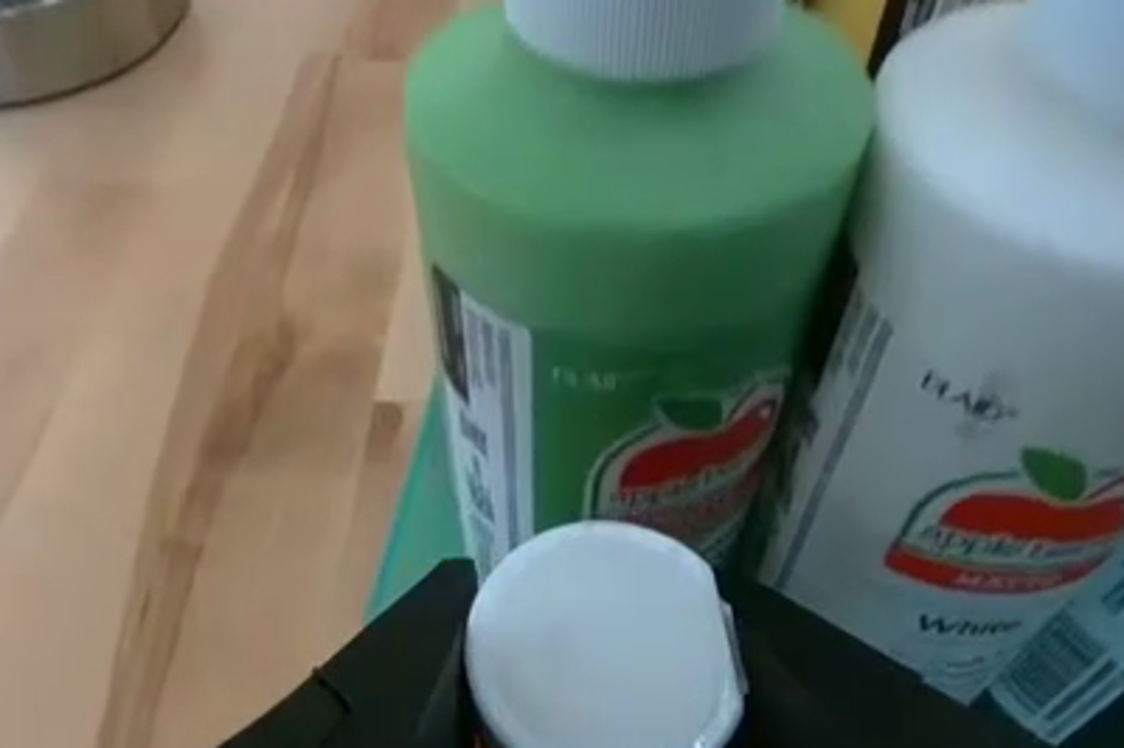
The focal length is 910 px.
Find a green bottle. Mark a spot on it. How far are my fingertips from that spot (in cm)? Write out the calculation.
Where the fingertips would meet: at (589, 603), depth ≈ 11.0 cm
Green bottle: at (639, 111), depth ≈ 8.3 cm
Forward = object depth − fingertip depth = 8.3 − 11.0 = -2.7 cm
Right of the fingertips ≈ 0.2 cm
Down from the fingertips ≈ -5.0 cm
Distance = √(forward² + right² + down²) = √((-2.7)² + 0.2² + (-5.0)²) = 5.7 cm
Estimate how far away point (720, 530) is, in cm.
13.0
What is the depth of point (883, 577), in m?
0.121
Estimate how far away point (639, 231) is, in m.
0.084
